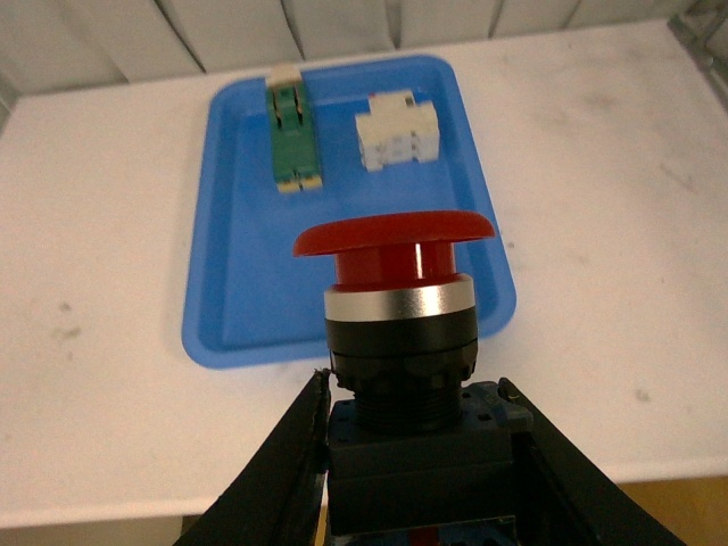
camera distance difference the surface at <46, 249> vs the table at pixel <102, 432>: 102 millimetres
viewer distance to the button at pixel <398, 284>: 80 millimetres
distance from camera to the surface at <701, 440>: 315 millimetres
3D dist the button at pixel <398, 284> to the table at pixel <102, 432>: 376 millimetres
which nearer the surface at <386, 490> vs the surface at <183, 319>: The surface at <386, 490>
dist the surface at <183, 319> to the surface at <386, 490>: 325 millimetres
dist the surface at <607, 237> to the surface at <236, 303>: 335 millimetres
